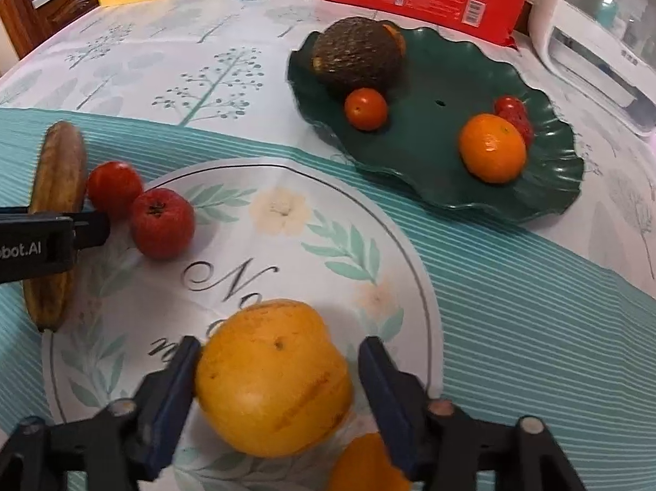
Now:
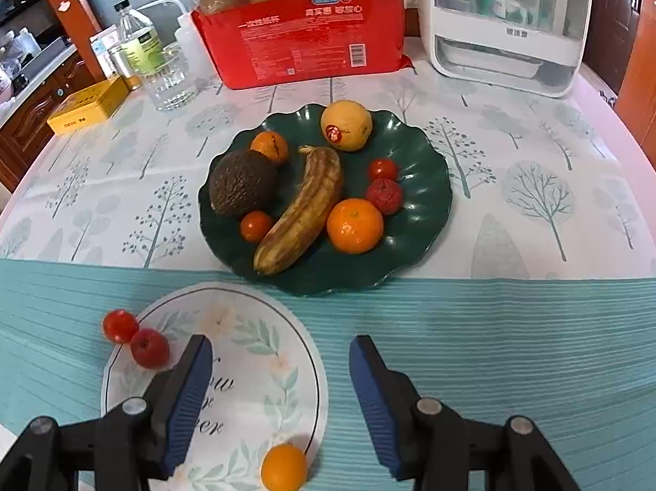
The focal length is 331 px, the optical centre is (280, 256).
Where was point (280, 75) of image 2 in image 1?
[385, 1]
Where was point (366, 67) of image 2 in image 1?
[476, 29]
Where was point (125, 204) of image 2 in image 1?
[171, 62]
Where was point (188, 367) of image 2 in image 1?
on the gripper
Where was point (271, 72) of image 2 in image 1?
out of view
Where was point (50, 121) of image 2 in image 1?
out of view
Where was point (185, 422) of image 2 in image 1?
on the gripper
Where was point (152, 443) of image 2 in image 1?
on the gripper
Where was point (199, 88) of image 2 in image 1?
out of view
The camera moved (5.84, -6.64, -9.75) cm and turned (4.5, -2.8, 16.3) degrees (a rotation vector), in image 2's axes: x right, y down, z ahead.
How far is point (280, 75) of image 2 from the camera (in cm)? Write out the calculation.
Same point in image 1: (385, 1)
Lens distortion: too large to triangulate
Depth by eye: about 44.1 cm
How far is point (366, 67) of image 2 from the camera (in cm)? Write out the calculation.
Same point in image 1: (476, 29)
Lens distortion: too large to triangulate
Depth by eye: about 41.7 cm
